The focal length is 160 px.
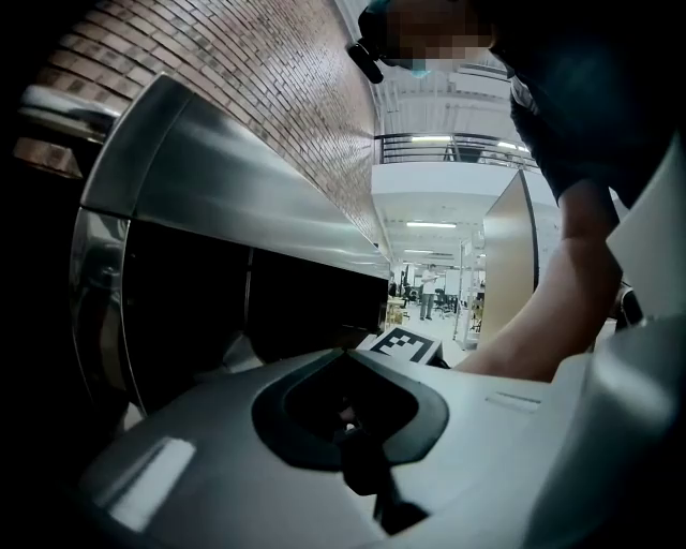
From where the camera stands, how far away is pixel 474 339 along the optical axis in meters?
2.19

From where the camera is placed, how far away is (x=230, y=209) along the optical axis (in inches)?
3.08

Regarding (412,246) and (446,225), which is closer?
(446,225)

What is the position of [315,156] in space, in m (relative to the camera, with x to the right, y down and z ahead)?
(-0.190, -0.808, 0.961)

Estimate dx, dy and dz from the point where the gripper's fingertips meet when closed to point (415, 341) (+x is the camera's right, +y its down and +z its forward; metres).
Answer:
(0.068, 0.019, 0.045)

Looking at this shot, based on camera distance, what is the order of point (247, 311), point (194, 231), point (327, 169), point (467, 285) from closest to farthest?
point (194, 231) → point (247, 311) → point (327, 169) → point (467, 285)

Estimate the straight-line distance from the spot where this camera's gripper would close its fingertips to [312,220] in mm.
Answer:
121

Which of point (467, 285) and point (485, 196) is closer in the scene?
point (485, 196)

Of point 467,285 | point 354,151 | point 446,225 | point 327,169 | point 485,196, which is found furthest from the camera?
point 446,225

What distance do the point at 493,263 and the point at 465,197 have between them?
1639mm

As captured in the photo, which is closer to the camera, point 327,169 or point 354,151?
point 327,169

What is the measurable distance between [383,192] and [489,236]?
1.77m

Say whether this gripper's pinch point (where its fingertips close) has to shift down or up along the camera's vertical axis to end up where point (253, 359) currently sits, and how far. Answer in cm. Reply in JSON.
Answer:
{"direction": "down", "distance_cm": 12.3}

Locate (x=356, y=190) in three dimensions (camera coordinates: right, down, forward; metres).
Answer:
(0.161, -1.019, 1.851)

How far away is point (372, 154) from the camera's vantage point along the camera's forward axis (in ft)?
8.63

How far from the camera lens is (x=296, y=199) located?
130 millimetres

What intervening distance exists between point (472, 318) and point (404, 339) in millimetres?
3044

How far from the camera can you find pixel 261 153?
0.09 metres

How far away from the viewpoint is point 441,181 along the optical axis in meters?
2.19

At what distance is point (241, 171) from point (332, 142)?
59.74 inches

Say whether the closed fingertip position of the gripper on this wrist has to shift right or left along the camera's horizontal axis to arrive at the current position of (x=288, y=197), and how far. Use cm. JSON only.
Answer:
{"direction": "left", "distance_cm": 5.2}

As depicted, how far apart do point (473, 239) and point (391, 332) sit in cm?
306.1

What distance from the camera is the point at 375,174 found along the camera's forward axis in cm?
256.3

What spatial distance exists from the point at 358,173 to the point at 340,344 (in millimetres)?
2071

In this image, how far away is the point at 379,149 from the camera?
278.0 cm

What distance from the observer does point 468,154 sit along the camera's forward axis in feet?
6.98

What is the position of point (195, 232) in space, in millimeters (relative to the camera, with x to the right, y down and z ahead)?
(-73, -20, 62)
